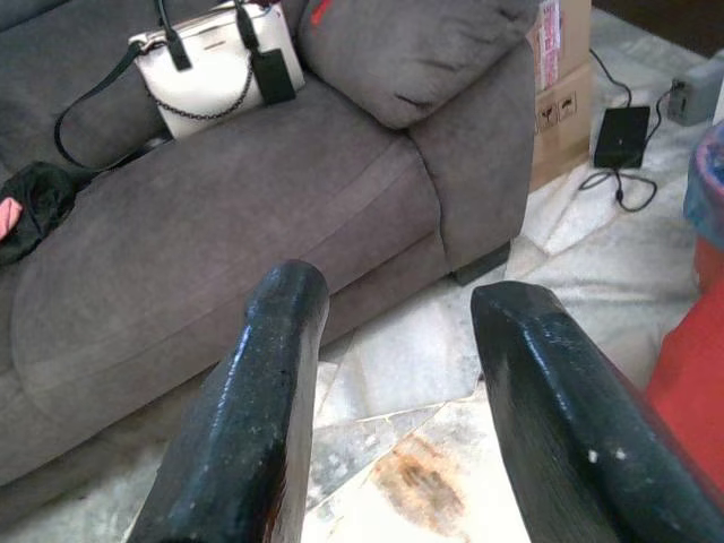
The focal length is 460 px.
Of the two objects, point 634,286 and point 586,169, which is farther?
point 586,169

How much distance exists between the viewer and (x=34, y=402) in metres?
0.66

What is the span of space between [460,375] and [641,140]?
0.68m

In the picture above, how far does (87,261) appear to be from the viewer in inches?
27.51

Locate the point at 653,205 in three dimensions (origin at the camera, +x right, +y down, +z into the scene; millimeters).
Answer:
(588, -133, 928)

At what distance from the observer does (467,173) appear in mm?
736

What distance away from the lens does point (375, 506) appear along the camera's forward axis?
732 millimetres

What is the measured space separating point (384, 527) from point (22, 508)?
2.184 feet

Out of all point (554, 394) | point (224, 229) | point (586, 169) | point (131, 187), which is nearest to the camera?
point (554, 394)

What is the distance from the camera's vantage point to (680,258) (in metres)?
0.84

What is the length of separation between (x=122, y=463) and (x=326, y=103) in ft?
2.72

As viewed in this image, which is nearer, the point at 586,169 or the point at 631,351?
the point at 631,351

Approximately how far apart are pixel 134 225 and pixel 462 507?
66.3cm

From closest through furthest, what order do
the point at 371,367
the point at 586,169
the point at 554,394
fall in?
the point at 554,394 → the point at 371,367 → the point at 586,169

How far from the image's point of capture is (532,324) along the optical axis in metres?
0.07

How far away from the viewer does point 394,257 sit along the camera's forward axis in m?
0.79

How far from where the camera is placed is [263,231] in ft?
2.17

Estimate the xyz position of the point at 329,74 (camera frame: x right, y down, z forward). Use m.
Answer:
(-0.061, -0.336, 0.783)

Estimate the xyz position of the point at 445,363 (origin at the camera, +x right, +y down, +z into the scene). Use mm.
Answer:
(148, 174, 851)

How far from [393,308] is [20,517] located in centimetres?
81.8

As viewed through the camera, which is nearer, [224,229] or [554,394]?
[554,394]

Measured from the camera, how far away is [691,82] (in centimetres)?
96.5

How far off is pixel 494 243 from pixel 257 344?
84.2 cm
